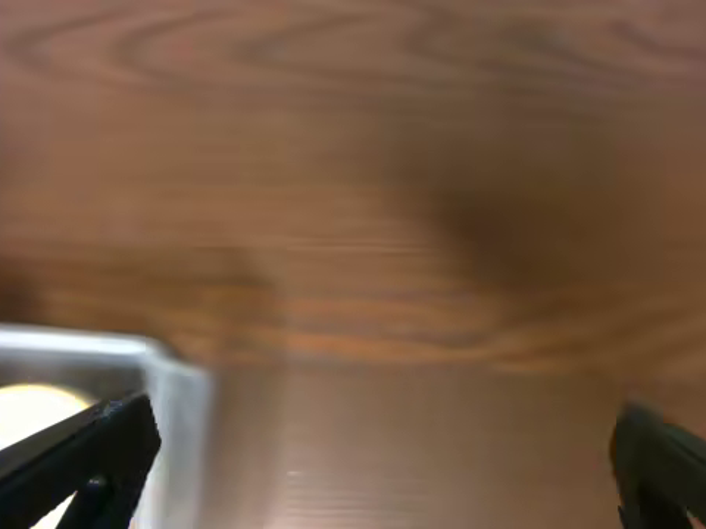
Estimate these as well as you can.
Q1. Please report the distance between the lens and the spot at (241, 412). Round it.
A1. 0.32 meters

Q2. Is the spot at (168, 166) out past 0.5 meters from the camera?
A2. nope

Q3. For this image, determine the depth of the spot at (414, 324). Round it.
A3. 0.32 meters

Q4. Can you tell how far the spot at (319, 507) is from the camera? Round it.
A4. 0.30 meters

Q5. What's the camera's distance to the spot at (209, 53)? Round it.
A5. 0.39 meters

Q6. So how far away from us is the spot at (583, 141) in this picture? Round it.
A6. 0.35 meters

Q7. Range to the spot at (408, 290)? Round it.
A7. 0.33 meters

